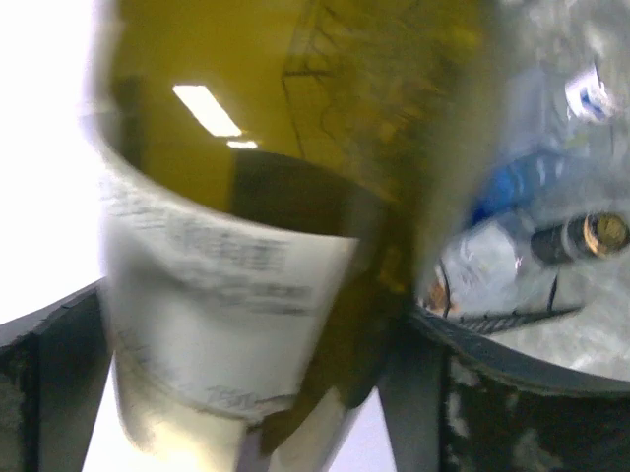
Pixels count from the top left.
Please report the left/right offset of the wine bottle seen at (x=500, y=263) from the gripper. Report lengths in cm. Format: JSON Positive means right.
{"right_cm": 20.0}
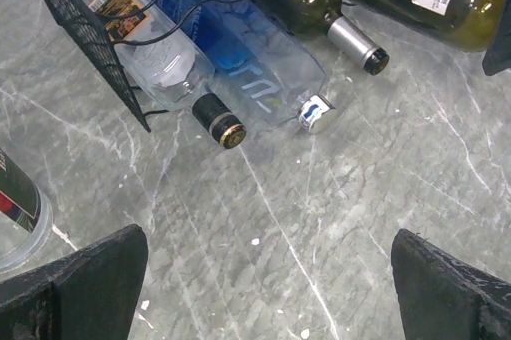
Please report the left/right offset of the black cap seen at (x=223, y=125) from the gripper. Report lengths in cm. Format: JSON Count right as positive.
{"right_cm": -5.2}
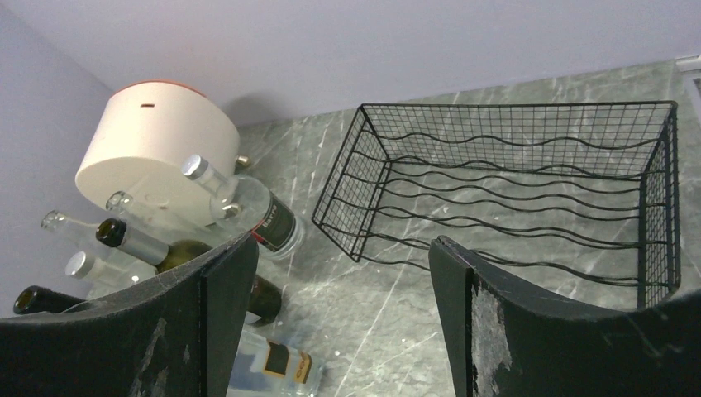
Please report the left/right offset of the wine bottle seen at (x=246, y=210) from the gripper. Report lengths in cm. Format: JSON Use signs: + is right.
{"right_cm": -15.9}
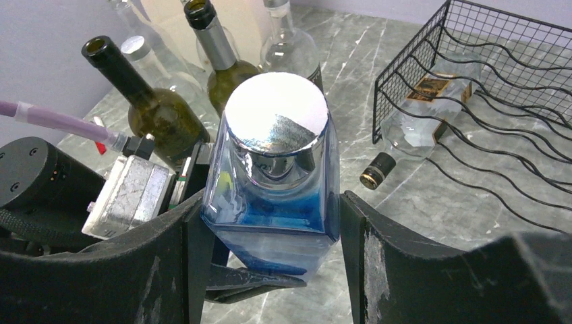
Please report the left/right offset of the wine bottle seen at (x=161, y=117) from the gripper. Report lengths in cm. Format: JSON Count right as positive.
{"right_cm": -14.6}
